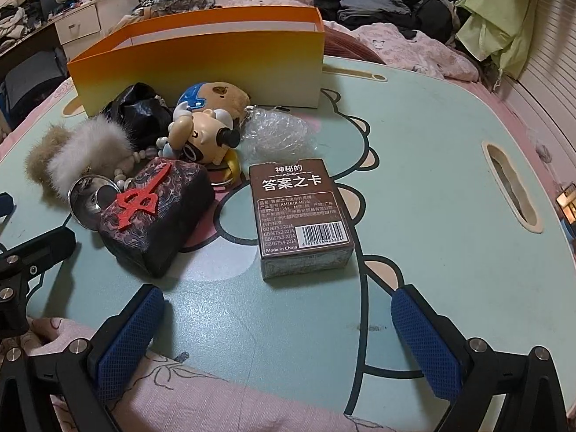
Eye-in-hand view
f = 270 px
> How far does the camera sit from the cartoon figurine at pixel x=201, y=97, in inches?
Approximately 6 inches
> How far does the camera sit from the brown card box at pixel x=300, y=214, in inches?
Approximately 5 inches
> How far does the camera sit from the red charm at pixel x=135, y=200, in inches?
Approximately 4 inches
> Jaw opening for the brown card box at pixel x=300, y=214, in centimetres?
Approximately 4 centimetres
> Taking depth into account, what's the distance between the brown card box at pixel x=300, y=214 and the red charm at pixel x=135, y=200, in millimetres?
Approximately 76 millimetres
